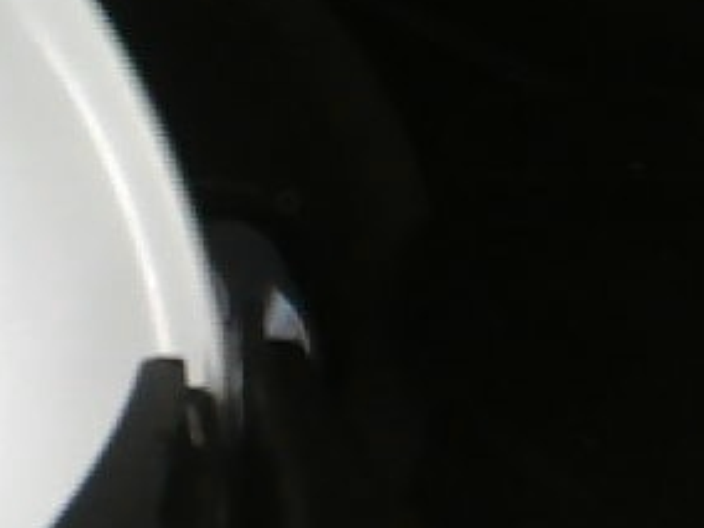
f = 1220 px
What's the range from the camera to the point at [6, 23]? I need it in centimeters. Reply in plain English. Relative to the camera, the point at [6, 23] sits at a depth of 12.7 centimeters.
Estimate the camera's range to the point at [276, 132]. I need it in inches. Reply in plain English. The estimated depth of the point at [276, 132] from the camera is 6.9 inches.
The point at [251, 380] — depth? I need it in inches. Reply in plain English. In this image, the depth of the point at [251, 380] is roughly 4.2 inches.
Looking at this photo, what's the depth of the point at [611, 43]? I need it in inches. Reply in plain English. The depth of the point at [611, 43] is 6.7 inches.
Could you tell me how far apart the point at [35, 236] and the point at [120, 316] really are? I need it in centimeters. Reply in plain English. As the crow flies, the point at [35, 236] to the point at [120, 316] is 1.4 centimeters.
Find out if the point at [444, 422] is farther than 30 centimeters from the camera No
